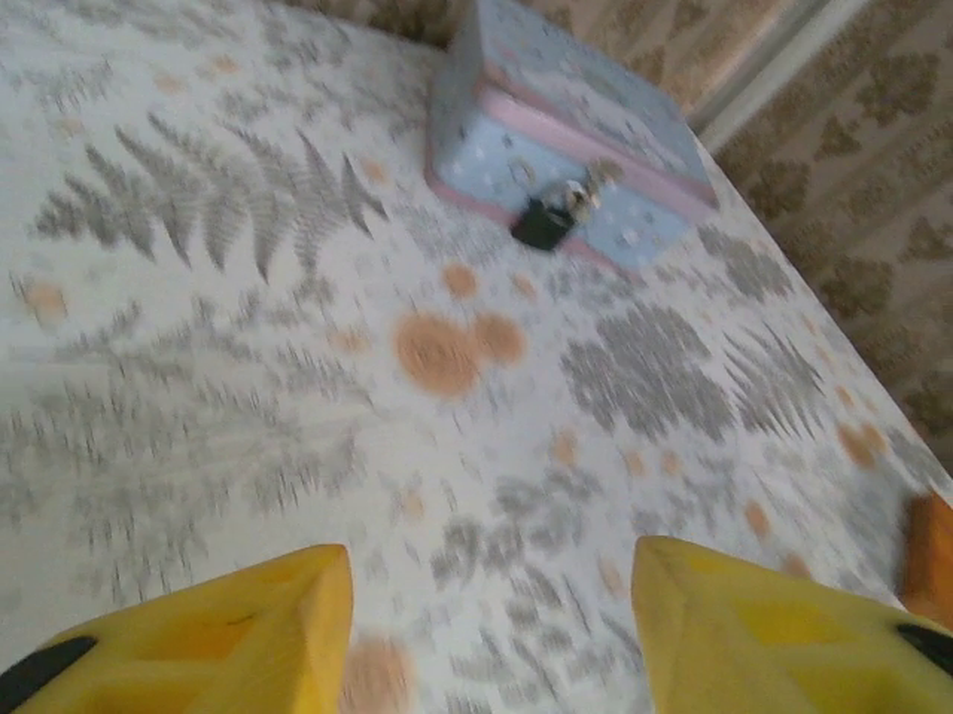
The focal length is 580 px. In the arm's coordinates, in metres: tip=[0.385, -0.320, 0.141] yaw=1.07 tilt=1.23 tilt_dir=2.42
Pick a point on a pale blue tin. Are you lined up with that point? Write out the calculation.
Pale blue tin: pixel (596, 121)
Spot straight below the gripper: (288, 701)
Error right in the picture: about 0.094 m
Error up in the picture: about 0.291 m
Picture right, in the arm's axes = (cos(yaw), sin(yaw)) = (cos(1.07), sin(1.07)) = (0.480, 0.877)
Picture up, in the arm's axes = (-sin(yaw), cos(yaw)) = (-0.877, 0.480)
Move = error right * picture right + error up * picture up = 0.094 * (0.480, 0.877) + 0.291 * (-0.877, 0.480) = (-0.210, 0.222) m
New position = tip + move = (0.385, -0.320) + (-0.210, 0.222) = (0.175, -0.098) m
Length of the move = sqrt((-0.210)^2 + 0.222^2) = 0.306 m
Lined up (within 0.02 m)? 0.306 >= 0.02, so no
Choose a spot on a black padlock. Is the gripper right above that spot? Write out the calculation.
Black padlock: pixel (544, 223)
Spot straight below the gripper: (288, 701)
Error right in the picture: about 0.092 m
Error up in the picture: about 0.258 m
Picture right, in the arm's axes = (cos(yaw), sin(yaw)) = (cos(1.07), sin(1.07)) = (0.480, 0.877)
Picture up, in the arm's axes = (-sin(yaw), cos(yaw)) = (-0.877, 0.480)
Move = error right * picture right + error up * picture up = 0.092 * (0.480, 0.877) + 0.258 * (-0.877, 0.480) = (-0.182, 0.205) m
New position = tip + move = (0.385, -0.320) + (-0.182, 0.205) = (0.203, -0.115) m
Length of the move = sqrt((-0.182)^2 + 0.205^2) = 0.274 m
Lined up (within 0.02 m)? 0.274 >= 0.02, so no
